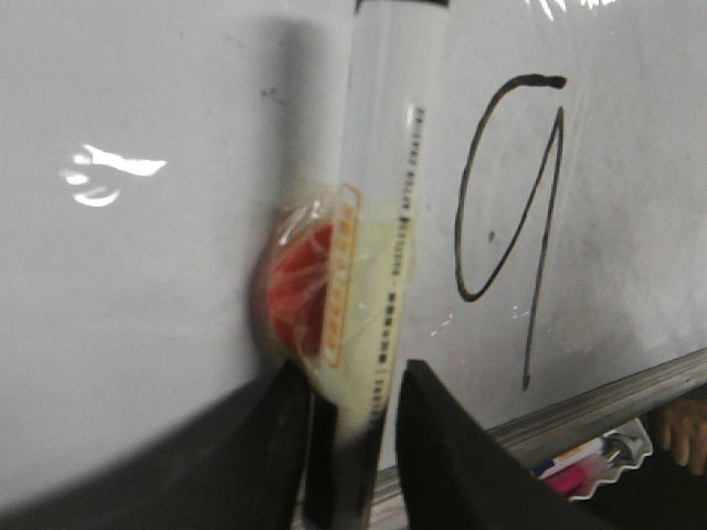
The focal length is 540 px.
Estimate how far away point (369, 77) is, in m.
0.089
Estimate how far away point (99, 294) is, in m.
0.097
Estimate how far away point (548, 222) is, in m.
0.180
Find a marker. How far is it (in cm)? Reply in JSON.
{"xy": [399, 33], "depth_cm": 8.6}
